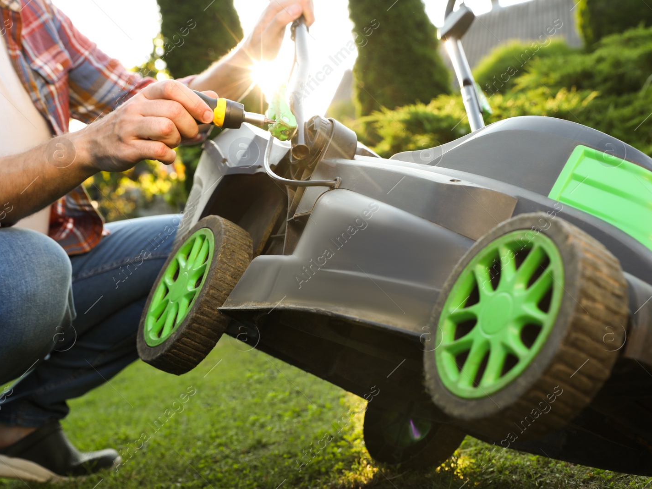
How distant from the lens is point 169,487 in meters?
1.79

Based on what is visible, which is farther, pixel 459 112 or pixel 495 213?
pixel 459 112

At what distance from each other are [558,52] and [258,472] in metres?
9.56

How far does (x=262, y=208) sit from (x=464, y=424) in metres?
0.91

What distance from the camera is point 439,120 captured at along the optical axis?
12.1 ft

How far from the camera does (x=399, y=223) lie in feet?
3.26

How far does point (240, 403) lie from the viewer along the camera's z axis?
2709 mm

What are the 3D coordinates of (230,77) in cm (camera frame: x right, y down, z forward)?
(-34, -60, 205)

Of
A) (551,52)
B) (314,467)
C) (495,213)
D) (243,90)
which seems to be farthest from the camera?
(551,52)

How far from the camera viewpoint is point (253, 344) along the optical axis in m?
1.38

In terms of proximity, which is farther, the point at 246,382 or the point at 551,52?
the point at 551,52

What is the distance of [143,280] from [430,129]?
2.32m

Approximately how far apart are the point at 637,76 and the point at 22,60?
172 inches

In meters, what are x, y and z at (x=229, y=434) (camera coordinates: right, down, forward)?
(-0.38, 0.75, 2.25)

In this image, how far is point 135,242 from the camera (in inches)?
83.1

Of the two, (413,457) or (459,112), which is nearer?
(413,457)

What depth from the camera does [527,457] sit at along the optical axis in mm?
1646

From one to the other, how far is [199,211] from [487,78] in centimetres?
1009

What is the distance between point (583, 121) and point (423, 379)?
305 cm

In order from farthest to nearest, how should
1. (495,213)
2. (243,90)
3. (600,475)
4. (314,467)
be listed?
(243,90) > (314,467) > (600,475) > (495,213)

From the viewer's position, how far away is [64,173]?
135 cm

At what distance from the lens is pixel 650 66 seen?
178 inches

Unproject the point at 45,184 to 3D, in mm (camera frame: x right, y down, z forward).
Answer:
(-673, -144, 1385)
